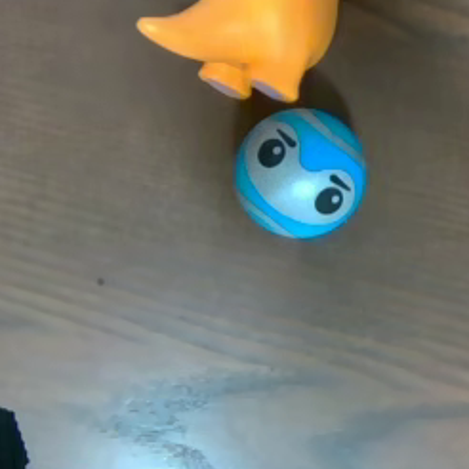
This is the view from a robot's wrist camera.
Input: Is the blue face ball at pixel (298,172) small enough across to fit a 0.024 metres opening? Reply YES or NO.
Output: NO
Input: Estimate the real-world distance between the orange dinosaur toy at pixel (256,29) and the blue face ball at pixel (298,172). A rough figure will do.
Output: 0.06 metres
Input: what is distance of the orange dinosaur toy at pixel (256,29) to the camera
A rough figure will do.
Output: 0.26 metres
